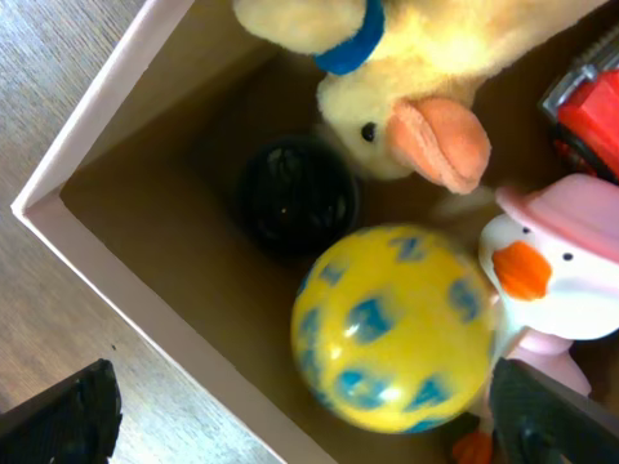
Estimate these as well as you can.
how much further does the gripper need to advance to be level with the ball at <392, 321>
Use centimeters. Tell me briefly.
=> Close to 2.8 cm.
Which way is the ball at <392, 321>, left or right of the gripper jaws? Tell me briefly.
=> It's right for the ball at <392, 321>.
